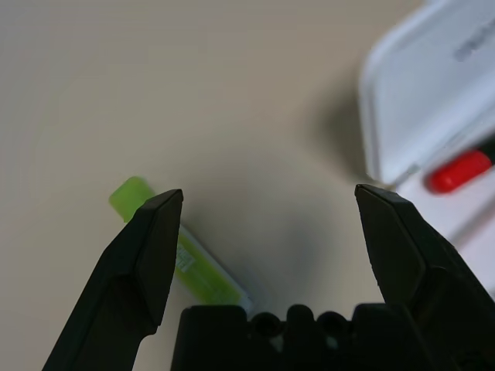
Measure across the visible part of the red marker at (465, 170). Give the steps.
Physical span ≈ 1.6 cm
Edges: (458, 156), (471, 179)
Span in the image = √((471 − 458)² + (179 − 156)²) = 26 px
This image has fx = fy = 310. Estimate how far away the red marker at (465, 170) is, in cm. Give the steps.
Depth = focal length × physical span / span in the image = 310 × 1.6 / 26 = 19.1 cm
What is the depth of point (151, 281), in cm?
8.4
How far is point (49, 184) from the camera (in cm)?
20.1
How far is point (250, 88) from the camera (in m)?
0.220
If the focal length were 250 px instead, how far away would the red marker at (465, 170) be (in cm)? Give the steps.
Depth = focal length × physical span / span in the image = 250 × 1.6 / 26 = 15.4 cm
